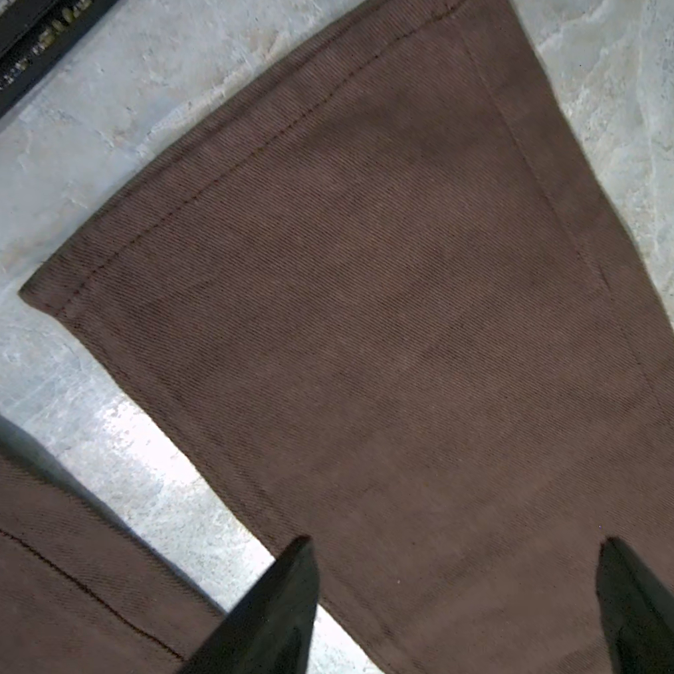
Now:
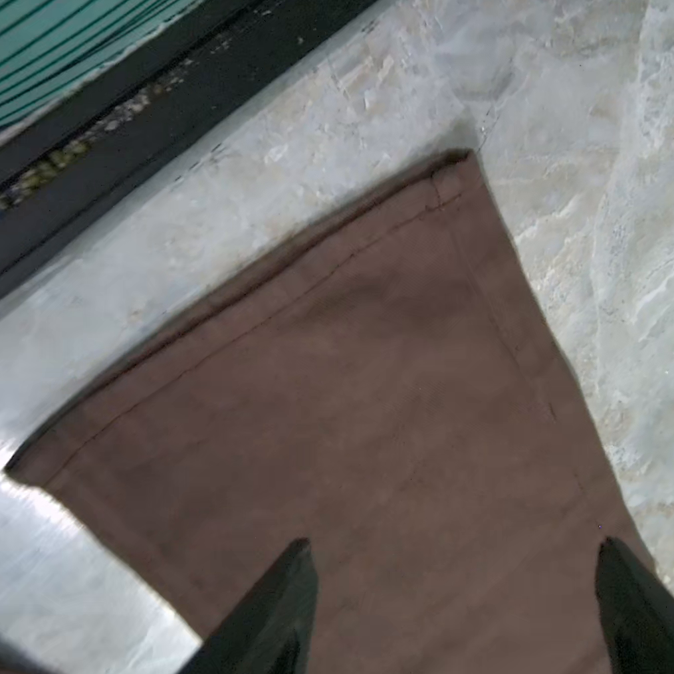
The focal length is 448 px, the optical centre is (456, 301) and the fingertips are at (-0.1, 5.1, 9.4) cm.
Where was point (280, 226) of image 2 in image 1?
[259, 34]
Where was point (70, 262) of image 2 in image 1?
[54, 76]
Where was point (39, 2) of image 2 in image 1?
out of view
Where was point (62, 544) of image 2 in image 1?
[86, 372]
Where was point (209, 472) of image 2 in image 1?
[216, 317]
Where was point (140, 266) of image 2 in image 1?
[120, 81]
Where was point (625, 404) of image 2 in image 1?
out of view
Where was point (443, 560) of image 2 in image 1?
[480, 448]
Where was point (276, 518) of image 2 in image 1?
[290, 377]
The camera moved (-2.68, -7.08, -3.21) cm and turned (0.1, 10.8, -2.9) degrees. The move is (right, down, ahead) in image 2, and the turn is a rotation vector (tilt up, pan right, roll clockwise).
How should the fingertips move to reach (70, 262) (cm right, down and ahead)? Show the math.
Same point in image 1: (54, 76)
Lens distortion: small
Without the rotation = (54, 76) rotated by (-0.1, -10.8, 2.9) degrees = (-115, 0)
Shift in y = 0 - 262 = -262 px
Pixels from centre = 0 - 301 = -301 px
Depth = (focal length × move down - pixels from centre × move ahead) / shift = (448 × (-7.08) - (-301) × (-3.21)) / (-262) = (-3171.84 - 966.21) / (-262) = -4138.05 / (-262) = 15.8 cm
Right of the camera = (x - centre x) × depth / focal length = (70 - 456) × 15.8 / 448 = -13.6 cm
Down from the camera = (y - centre y) × depth / focal length = (262 - 301) × 15.8 / 448 = -1.4 cm
From the fingertips = (right, down, depth) - fingertips = (-13.6, -1.4, 15.8) - (-0.1, 5.1, 9.4) = (-13.5, -6.5, 6.4) cm
Between the fingers? no
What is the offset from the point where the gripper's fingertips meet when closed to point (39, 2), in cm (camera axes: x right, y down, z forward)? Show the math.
Same point in image 1: out of view, so can't triangulate
Estimated depth ≈ 14.0 cm
Right of the camera ≈ -13.0 cm
Down from the camera ≈ -8.8 cm
From the fingertips = (right, down, depth) - fingertips = (-13.0, -8.8, 14.0) - (-0.1, 5.1, 9.4) = (-12.9, -13.9, 4.6) cm
Between the fingers? no
